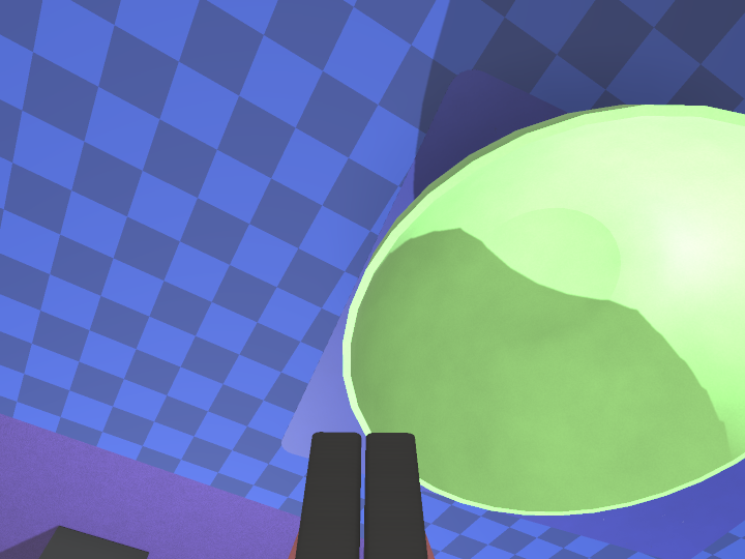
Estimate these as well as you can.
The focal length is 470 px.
In the pointing direction, the distance still to close between the jaws and the bowl at (565, 314) is 13 centimetres.
The point at (49, 125) is positioned to the gripper's left.
Compared with the jaws, the bowl at (565, 314) is off to the right.
The side of the gripper that the point at (437, 244) is on is the right.
The approach depth from the fingertips to the point at (331, 429) is about 14 centimetres.
I need to move sideways to line up with the point at (331, 429), and the move is 2 centimetres to the left.
